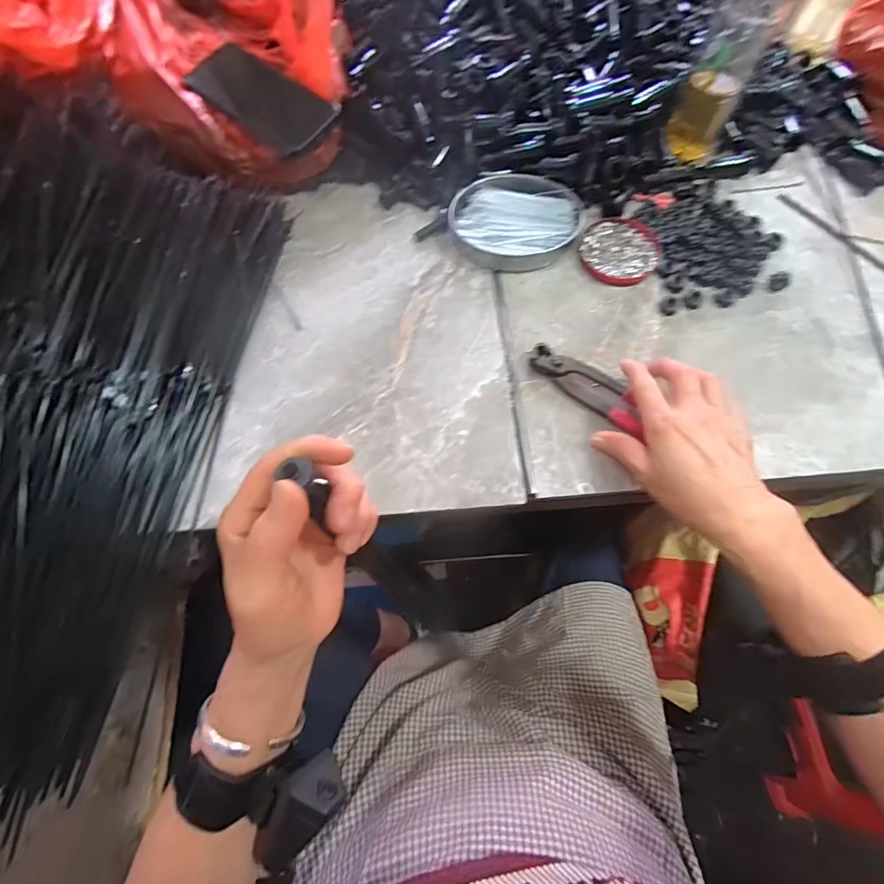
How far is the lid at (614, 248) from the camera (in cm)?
46.7
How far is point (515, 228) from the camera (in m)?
0.462
